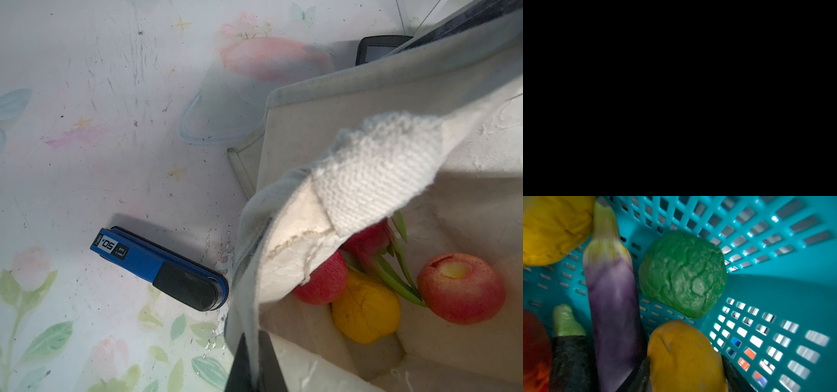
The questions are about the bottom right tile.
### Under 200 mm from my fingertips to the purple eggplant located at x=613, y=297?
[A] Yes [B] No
A

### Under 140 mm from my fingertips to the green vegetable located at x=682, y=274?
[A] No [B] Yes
B

